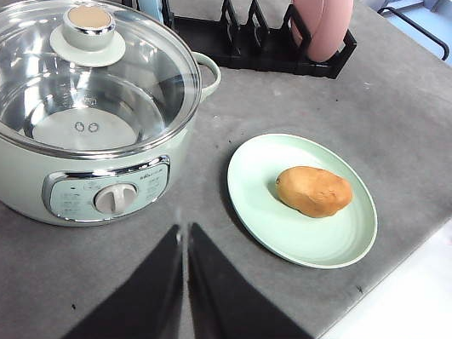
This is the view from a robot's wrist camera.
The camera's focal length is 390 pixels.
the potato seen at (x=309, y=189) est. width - 6.1cm
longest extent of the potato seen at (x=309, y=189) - 8.7cm
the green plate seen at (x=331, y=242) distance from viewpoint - 48.6cm
